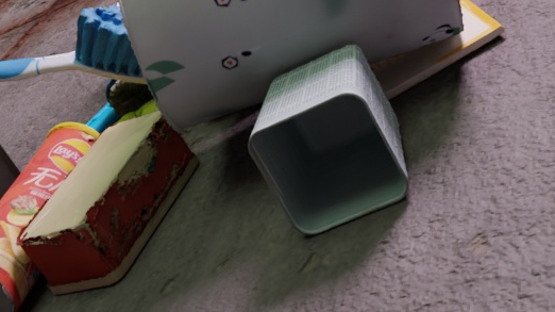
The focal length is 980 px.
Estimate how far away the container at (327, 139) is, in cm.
71.9
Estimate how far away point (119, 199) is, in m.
0.807
